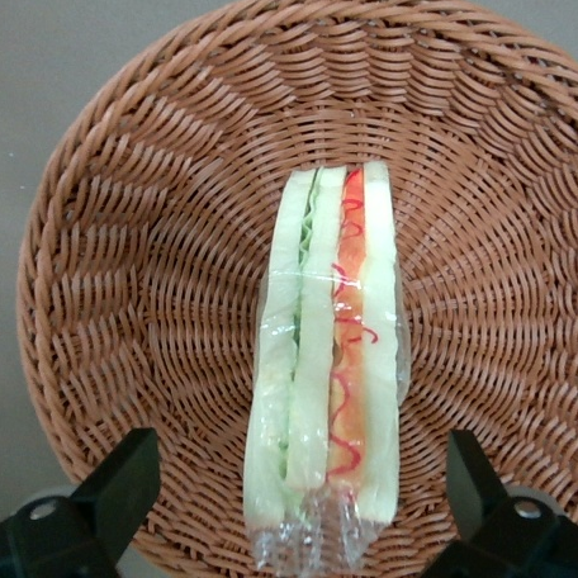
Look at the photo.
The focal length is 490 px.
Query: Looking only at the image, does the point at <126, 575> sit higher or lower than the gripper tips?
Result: lower
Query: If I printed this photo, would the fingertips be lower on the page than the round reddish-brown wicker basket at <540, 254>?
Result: yes
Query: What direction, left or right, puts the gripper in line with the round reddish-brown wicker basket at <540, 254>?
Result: right
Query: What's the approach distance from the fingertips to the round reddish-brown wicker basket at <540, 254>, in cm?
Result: 9.5 cm
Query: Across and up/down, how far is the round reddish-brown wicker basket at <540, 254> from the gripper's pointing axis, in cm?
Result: right by 11.3 cm; up by 5.1 cm
